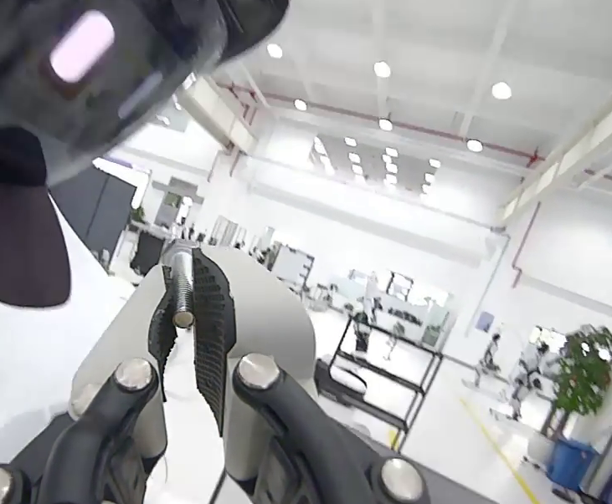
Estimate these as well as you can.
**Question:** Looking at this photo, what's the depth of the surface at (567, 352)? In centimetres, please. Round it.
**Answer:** 527 centimetres

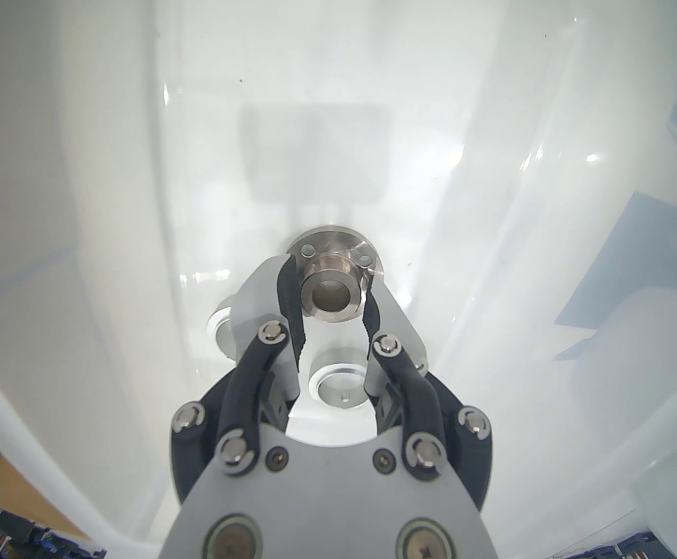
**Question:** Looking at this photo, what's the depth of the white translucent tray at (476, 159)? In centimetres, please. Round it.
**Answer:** 11 centimetres

